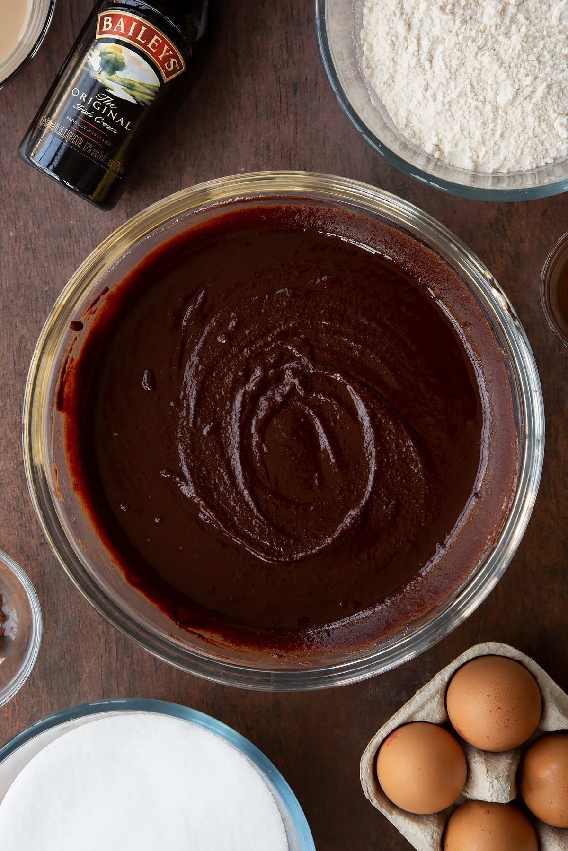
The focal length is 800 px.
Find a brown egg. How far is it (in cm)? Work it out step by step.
Pixel: (494, 703)
Edges: (461, 667), (526, 739)
Size in the image = sqrt((526 - 461)^2 + (739 - 667)^2) = 97 px
Real size ≈ 4.3 cm
Distance from the camera = focal length * real size / size in the image = 800 * 4.3 / 97 = 35.5 cm
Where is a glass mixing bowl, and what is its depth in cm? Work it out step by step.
Pixel: (87, 542)
Edges: (134, 640), (406, 202)
Size in the image = sqrt((406 - 134)^2 + (640 - 202)^2) = 516 px
Real size ≈ 24.2 cm
Distance from the camera = focal length * real size / size in the image = 800 * 24.2 / 516 = 37.5 cm
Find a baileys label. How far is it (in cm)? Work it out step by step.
Pixel: (112, 88)
Edges: (78, 151), (148, 21)
Size in the image = sqrt((148 - 78)^2 + (151 - 21)^2) = 148 px
Real size ≈ 6.5 cm
Distance from the camera = focal length * real size / size in the image = 800 * 6.5 / 148 = 35.1 cm
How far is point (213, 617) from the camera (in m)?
0.385
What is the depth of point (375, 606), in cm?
38.2
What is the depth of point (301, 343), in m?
0.367
